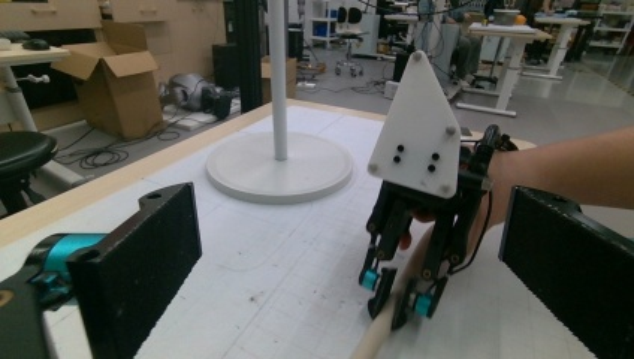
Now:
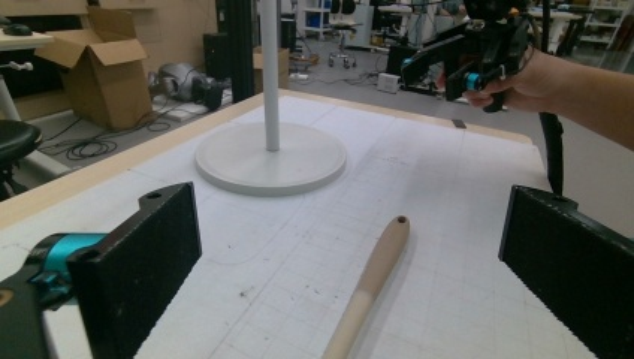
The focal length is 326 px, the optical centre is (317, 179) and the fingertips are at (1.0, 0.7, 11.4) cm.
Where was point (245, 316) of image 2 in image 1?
[256, 320]
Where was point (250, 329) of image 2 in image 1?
[260, 333]
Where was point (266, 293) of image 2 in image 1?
[275, 298]
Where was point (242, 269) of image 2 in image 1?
[253, 275]
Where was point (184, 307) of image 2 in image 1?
[197, 311]
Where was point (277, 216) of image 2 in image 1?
[286, 223]
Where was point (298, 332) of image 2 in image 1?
[306, 336]
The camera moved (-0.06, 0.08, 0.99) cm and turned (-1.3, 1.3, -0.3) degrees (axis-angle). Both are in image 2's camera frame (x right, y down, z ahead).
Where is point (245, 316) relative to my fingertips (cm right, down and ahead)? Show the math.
Same point in image 1: (256, 320)
Lens distortion: small
Without the rotation = (256, 320) rotated by (1.3, -1.3, 0.3) degrees = (248, 312)
Parallax in y = 312 - 316 = -4 px, too small to triangulate
Depth ~ 24.1 cm
Right of the camera = (x - centre x) * depth / focal length = (245 - 317) * 24.1 / 326 = -5.3 cm
Down from the camera = (y - centre y) * depth / focal length = (316 - 179) * 24.1 / 326 = 10.1 cm
From the fingertips = (right, down, depth) - fingertips = (-5.3, 10.1, 24.1) - (1.0, 0.7, 11.4) = (-6.3, 9.4, 12.7) cm
Would the fingertips close on that exact spot? no
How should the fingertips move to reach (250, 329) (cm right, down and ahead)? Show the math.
Same point in image 1: (260, 333)
Lens distortion: small
Without the rotation = (260, 333) rotated by (1.3, -1.3, 0.3) degrees = (252, 324)
Parallax in y = 324 - 329 = -5 px, too small to triangulate
Depth ~ 23.2 cm
Right of the camera = (x - centre x) * depth / focal length = (250 - 317) * 23.2 / 326 = -4.8 cm
Down from the camera = (y - centre y) * depth / focal length = (329 - 179) * 23.2 / 326 = 10.7 cm
From the fingertips = (right, down, depth) - fingertips = (-4.8, 10.7, 23.2) - (1.0, 0.7, 11.4) = (-5.8, 10.0, 11.8) cm
Would the fingertips close on that exact spot? no
